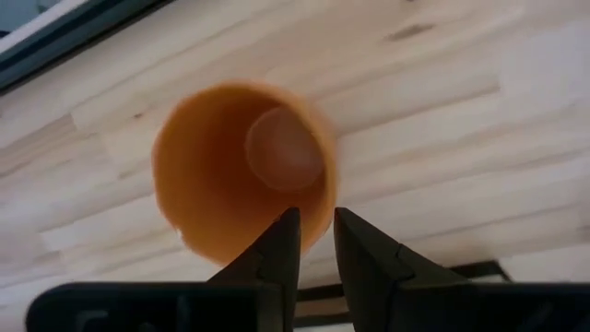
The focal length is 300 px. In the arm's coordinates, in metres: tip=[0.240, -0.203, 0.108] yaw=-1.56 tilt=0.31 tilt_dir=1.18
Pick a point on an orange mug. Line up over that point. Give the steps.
Orange mug: at (244, 151)
Going straight down, the gripper lands at: (351, 157)
Offset right in the image: about -0.080 m
Offset up in the image: about 0.002 m
Image right, in the arm's axes = (cos(yaw), sin(yaw)) = (cos(-1.56), sin(-1.56)) = (0.011, -1.000)
Image up, in the arm's axes = (-sin(yaw), cos(yaw)) = (1.000, 0.011)
Move = offset right * image right + offset up * image up = -0.080 * (0.011, -1.000) + 0.002 * (1.000, 0.011) = (0.001, 0.080) m
Goal = tip + move = (0.240, -0.203) + (0.001, 0.080) = (0.241, -0.123) m
Distance to move = sqrt(0.001^2 + 0.080^2) = 0.080 m
Lined up to begin with (within 0.02 m)? 0.080 >= 0.02, so no
